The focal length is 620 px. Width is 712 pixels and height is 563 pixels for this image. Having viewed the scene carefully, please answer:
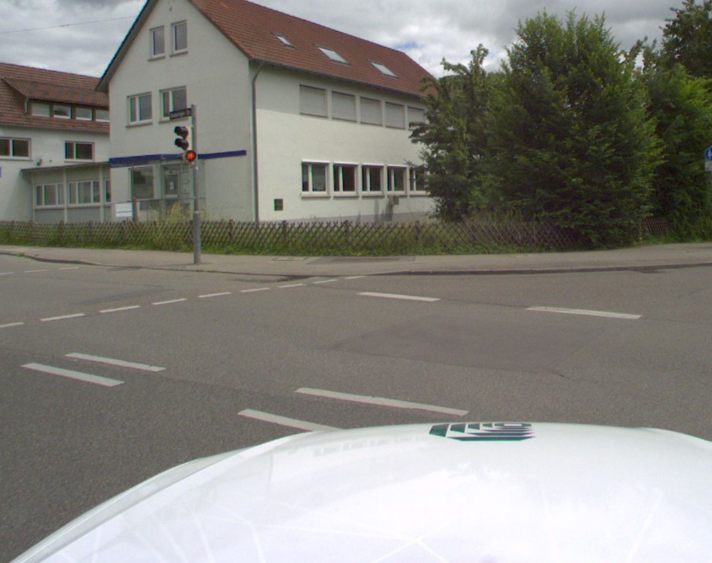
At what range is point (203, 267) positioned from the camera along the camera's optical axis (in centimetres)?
1529

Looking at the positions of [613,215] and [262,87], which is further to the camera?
[262,87]

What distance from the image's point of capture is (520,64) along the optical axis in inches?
714

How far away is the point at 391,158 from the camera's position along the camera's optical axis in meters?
31.7

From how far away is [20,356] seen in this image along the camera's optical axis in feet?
23.9

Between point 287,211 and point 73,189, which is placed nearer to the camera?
point 287,211

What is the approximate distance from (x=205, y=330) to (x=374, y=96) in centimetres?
2445

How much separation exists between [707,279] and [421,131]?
67.2ft

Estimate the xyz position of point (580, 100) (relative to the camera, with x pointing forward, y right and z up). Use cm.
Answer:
(1665, 646, 507)

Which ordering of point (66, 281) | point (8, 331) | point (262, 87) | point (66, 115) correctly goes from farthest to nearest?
point (66, 115) > point (262, 87) > point (66, 281) > point (8, 331)

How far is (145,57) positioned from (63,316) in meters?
21.7

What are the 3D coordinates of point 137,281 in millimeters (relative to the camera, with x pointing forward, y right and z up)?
(13199, -4042, 80)

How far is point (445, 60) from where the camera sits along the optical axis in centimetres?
2643

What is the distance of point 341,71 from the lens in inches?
1121

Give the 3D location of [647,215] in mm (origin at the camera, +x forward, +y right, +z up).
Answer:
(18139, 9122, 1947)

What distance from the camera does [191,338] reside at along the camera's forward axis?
7.64 m

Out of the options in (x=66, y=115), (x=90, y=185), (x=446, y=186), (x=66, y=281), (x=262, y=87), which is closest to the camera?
(x=66, y=281)

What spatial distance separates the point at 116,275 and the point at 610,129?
13078 millimetres

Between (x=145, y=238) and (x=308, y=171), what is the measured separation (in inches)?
350

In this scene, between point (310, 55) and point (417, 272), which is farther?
point (310, 55)

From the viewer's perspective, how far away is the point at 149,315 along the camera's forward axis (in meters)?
9.36

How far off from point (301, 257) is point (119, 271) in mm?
4084

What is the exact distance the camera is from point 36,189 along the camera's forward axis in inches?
1708
